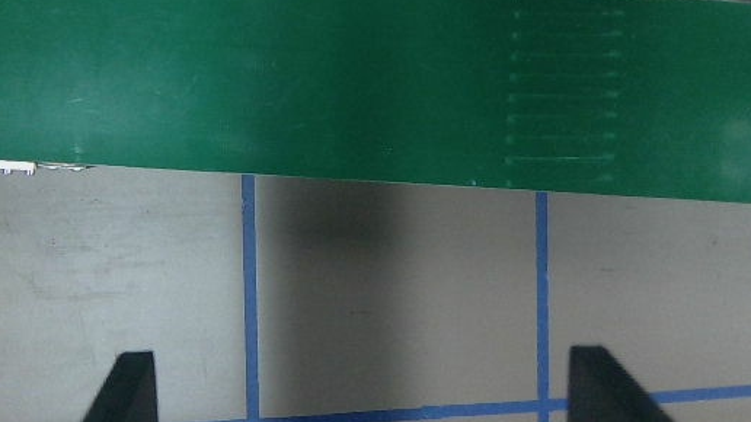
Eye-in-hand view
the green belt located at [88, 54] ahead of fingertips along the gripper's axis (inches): 12.1
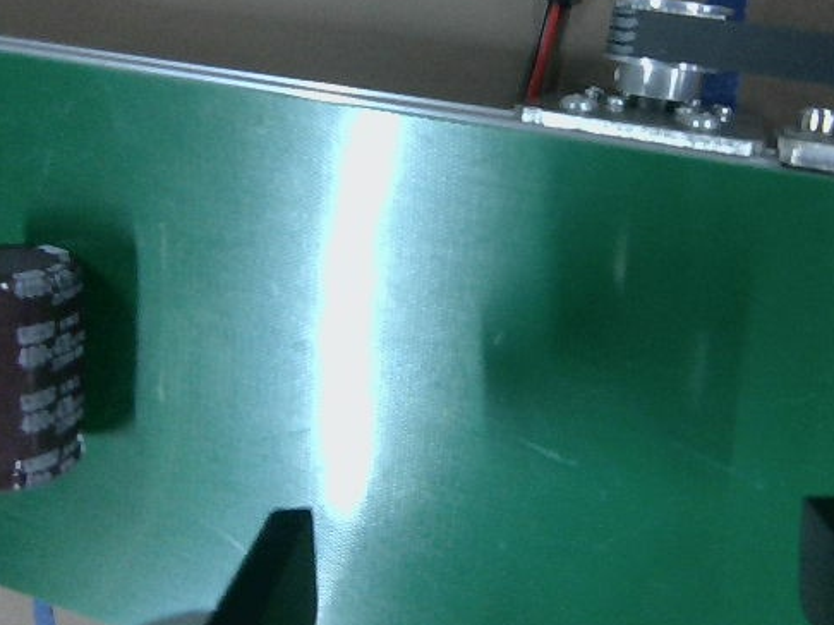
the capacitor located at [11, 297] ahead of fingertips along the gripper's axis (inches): 0.7
